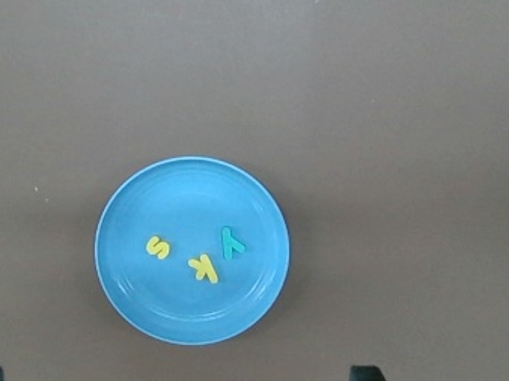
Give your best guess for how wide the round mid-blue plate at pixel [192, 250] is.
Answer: approximately 20 cm
